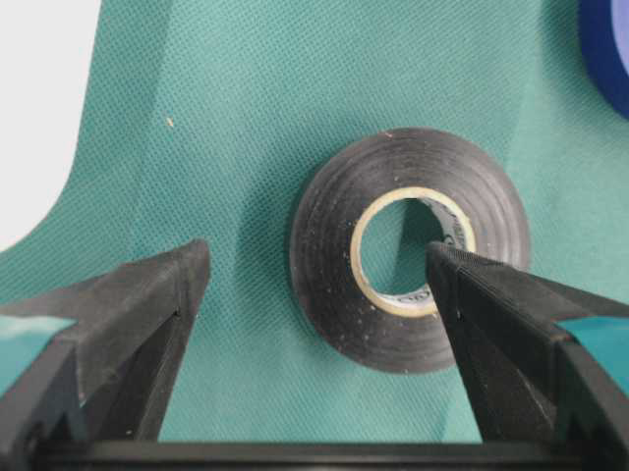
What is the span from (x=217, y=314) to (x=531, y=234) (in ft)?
0.337

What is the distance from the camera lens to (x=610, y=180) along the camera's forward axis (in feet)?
0.670

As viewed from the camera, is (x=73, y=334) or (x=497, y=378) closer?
(x=73, y=334)

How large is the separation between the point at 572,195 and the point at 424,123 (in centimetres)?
5.5

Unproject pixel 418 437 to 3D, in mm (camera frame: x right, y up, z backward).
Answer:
(37, -66, -200)

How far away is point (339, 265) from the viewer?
0.175 meters

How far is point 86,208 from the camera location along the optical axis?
0.584 feet

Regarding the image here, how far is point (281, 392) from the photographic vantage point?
191mm

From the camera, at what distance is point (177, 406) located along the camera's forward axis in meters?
0.186

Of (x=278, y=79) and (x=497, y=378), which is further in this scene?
(x=278, y=79)

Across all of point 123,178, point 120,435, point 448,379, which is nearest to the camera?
point 120,435

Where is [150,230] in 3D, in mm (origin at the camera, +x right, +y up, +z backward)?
(-44, 0, -182)

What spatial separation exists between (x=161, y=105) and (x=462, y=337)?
4.13 inches

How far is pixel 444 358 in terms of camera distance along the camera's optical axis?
180 mm

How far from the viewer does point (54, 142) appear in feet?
0.456

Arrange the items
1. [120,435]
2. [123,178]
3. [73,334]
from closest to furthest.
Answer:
[73,334] → [120,435] → [123,178]

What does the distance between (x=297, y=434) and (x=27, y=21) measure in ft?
0.470

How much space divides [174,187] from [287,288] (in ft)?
0.148

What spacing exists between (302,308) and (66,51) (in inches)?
3.48

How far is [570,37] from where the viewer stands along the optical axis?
0.652 ft

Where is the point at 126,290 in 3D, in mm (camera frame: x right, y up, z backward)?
(-35, -12, -124)

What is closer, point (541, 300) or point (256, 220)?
point (541, 300)

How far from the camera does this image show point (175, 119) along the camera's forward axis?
0.592 ft
